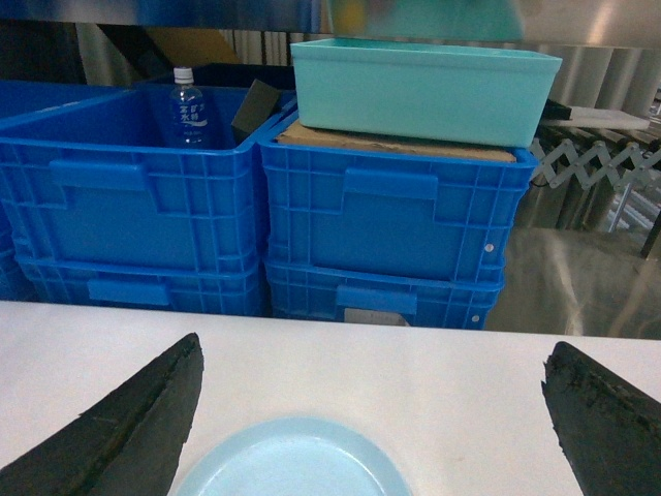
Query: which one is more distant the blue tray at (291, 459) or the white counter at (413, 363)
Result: The white counter is further.
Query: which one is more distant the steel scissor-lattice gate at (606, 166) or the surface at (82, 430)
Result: The steel scissor-lattice gate at (606, 166) is further.
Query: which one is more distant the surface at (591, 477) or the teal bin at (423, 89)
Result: The teal bin at (423, 89) is further.
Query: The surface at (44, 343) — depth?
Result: About 18.4 inches.
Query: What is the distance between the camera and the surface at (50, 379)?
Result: 16.8 inches or so.
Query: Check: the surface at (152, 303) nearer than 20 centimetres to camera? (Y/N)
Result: N
